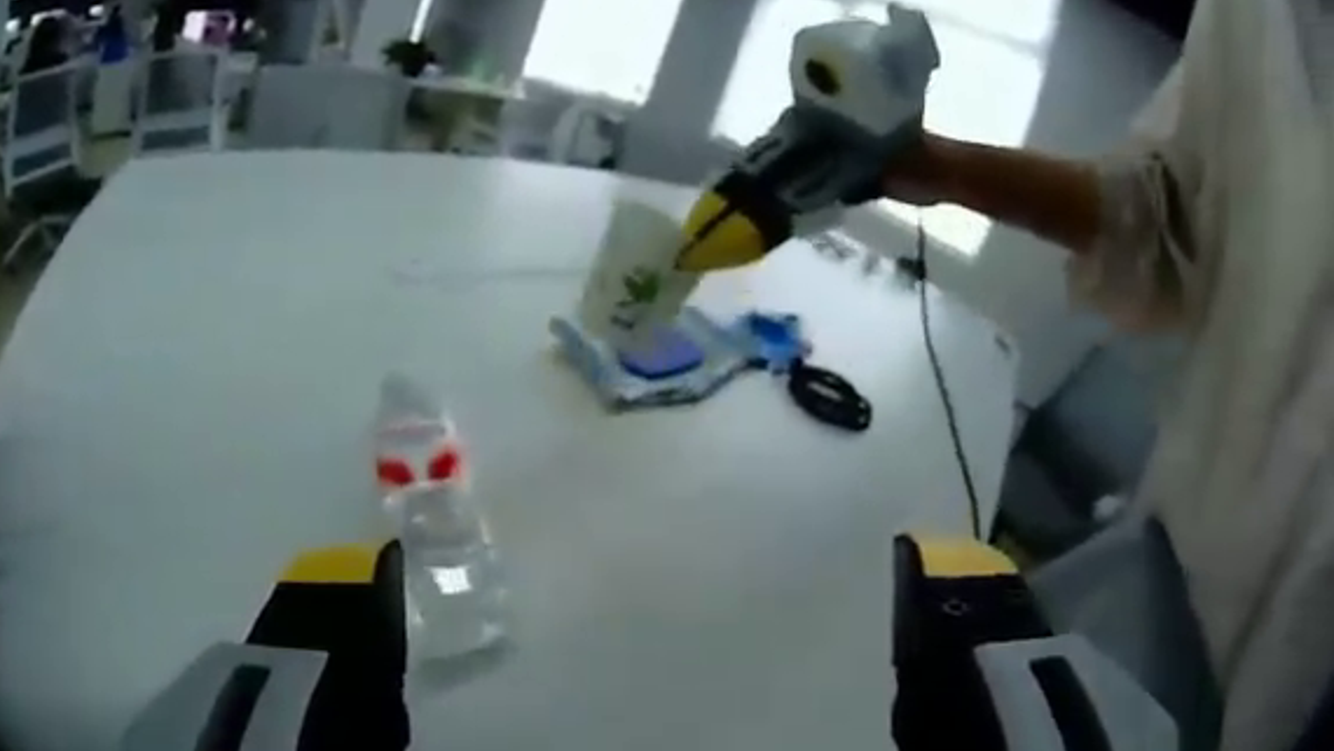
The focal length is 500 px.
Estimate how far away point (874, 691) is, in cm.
21.8
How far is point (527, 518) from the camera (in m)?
0.278
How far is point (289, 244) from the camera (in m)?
0.456
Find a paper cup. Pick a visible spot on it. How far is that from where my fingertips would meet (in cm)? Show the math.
Where the fingertips would meet: pixel (625, 525), depth ≈ 12.4 cm
Paper cup: pixel (637, 293), depth ≈ 28.5 cm
Ahead = object depth - fingertip depth = 28.5 - 12.4 = 16.1 cm
Right of the fingertips ≈ 0.4 cm
Down from the fingertips ≈ -7.4 cm
Distance = sqrt(ahead^2 + right^2 + down^2) = sqrt(16.1^2 + 0.4^2 + (-7.4)^2) = 17.7 cm
